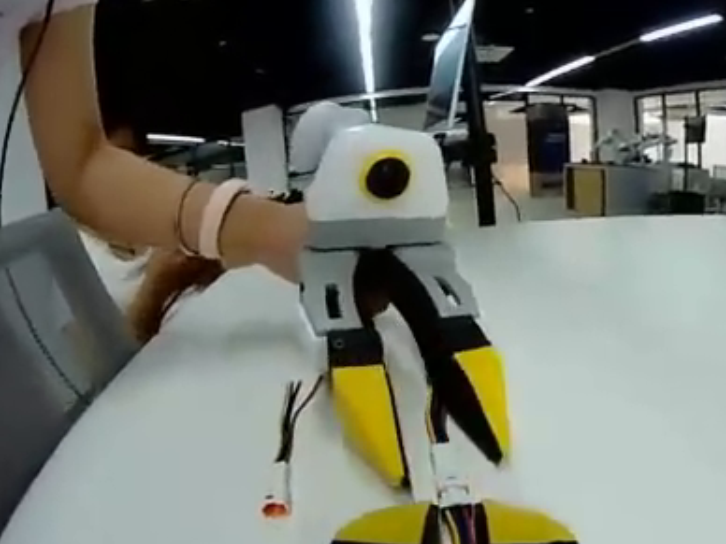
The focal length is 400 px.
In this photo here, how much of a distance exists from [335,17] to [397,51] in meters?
1.418

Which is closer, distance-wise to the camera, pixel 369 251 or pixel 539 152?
pixel 369 251

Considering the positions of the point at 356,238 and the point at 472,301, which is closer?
the point at 472,301

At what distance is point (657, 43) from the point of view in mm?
3550

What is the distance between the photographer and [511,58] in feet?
16.330

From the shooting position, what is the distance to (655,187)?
4022 millimetres

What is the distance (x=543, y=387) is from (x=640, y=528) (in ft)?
0.310

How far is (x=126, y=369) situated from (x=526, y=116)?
592.6 centimetres

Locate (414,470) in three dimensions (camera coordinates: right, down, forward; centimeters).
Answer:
(1.8, 7.7, 13.9)

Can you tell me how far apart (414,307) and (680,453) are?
146mm

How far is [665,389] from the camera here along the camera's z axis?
14.4 cm

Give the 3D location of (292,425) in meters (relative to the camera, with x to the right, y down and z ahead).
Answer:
(-0.037, 0.074, 0.184)

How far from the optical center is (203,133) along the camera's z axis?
18.605 feet

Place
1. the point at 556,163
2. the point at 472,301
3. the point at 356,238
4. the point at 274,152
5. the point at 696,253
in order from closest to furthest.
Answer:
the point at 472,301, the point at 356,238, the point at 696,253, the point at 556,163, the point at 274,152

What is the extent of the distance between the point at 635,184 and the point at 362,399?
529.7 cm

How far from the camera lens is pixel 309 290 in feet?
0.658

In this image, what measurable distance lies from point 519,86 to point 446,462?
629.8cm

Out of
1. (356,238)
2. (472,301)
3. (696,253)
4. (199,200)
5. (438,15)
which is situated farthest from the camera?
(438,15)

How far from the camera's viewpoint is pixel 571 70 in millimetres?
4895

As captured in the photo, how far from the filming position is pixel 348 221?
209 mm

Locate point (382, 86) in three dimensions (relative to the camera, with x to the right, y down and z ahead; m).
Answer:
(0.184, -3.016, 5.932)

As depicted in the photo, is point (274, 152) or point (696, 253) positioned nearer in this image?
point (696, 253)

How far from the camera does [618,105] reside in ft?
16.273
